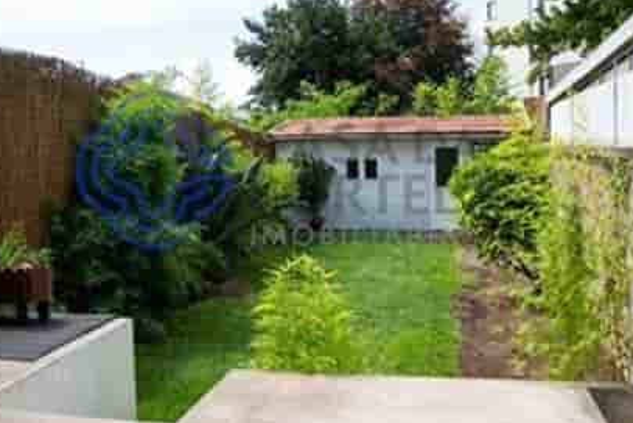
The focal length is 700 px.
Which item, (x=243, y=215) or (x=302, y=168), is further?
(x=302, y=168)

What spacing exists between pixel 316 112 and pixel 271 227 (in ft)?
26.7

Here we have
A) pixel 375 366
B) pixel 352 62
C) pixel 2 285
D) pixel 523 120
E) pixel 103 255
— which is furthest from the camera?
pixel 352 62

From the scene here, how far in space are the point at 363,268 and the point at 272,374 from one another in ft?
24.9

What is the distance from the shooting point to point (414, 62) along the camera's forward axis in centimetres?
2368

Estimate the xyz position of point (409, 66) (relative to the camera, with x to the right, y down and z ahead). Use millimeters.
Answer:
(3111, -4879, 23432)

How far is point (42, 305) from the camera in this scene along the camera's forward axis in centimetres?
458

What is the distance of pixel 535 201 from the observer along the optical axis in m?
7.80

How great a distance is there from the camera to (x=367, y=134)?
15845 mm

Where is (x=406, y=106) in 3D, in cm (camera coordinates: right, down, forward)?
(302, -355, 2365)

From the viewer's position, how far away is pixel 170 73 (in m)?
8.73

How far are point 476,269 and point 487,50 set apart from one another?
15659 mm

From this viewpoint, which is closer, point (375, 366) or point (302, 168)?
point (375, 366)

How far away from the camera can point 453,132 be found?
15562 millimetres

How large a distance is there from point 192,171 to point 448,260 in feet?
15.2

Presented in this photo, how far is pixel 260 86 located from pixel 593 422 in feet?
71.9

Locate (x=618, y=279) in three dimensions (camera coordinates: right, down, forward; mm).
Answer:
(1944, 430, 4661)

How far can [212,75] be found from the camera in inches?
474

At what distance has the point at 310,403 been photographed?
10.0 ft

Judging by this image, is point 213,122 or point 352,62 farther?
point 352,62

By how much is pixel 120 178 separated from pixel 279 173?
539 cm

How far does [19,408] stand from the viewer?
3.29 metres

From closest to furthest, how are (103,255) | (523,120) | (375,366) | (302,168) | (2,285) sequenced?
(2,285)
(375,366)
(103,255)
(523,120)
(302,168)
